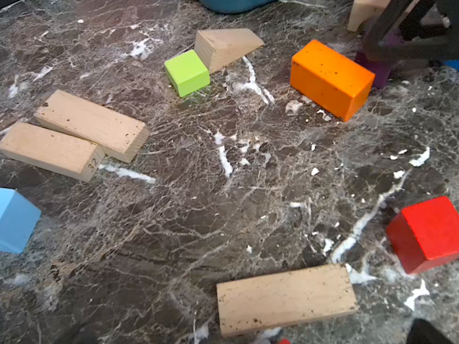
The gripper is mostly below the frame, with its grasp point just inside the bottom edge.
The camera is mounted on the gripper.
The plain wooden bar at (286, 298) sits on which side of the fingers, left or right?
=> Right
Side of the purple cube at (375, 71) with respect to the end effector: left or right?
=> Right
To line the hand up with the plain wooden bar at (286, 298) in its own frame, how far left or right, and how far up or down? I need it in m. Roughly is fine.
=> Right 0.02 m; down 0.06 m
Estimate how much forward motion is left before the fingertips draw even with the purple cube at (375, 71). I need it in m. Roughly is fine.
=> 0.20 m
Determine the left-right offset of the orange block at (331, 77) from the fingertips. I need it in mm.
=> Right 62 mm
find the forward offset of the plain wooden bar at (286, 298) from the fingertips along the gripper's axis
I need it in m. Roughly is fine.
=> 0.06 m
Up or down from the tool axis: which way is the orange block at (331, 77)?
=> Up
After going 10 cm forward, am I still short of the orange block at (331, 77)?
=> Yep
